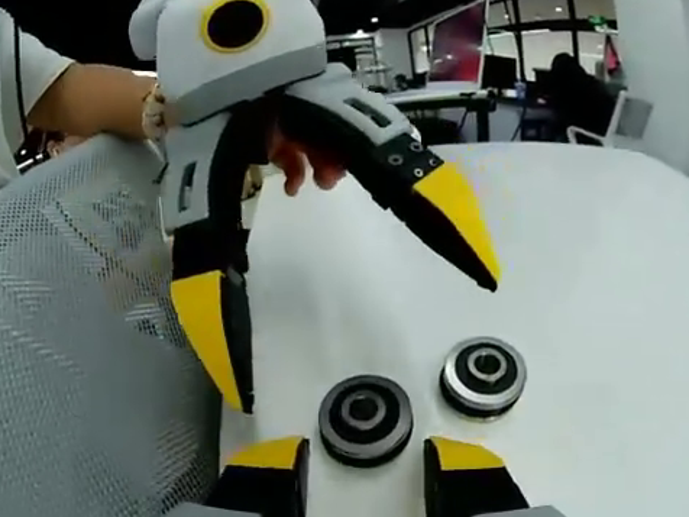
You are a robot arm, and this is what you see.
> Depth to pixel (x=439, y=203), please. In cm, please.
It's about 10.5 cm away.
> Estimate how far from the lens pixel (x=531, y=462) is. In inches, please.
Close to 3.7 in.
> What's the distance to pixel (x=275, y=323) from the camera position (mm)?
205 mm from the camera.
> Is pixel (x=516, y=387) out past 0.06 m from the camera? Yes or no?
Yes
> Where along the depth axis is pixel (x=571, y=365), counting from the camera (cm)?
It's about 13.1 cm away.
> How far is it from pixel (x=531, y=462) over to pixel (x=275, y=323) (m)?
My estimate is 0.177 m.
